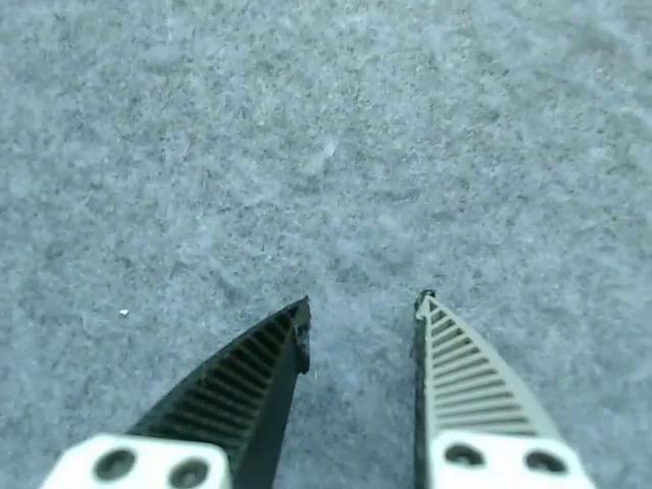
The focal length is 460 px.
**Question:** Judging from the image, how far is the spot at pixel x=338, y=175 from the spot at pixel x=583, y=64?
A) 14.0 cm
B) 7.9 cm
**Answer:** B

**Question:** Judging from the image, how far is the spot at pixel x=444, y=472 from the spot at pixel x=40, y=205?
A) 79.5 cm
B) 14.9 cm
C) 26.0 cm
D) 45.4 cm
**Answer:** B

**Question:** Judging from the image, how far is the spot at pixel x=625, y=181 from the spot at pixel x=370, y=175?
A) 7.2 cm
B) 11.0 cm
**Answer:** A

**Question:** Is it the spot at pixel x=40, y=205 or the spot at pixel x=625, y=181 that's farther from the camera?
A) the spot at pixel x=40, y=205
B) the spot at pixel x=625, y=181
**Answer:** A

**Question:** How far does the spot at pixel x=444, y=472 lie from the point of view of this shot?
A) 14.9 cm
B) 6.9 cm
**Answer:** B

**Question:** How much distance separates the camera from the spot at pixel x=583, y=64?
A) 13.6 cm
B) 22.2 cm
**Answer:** A

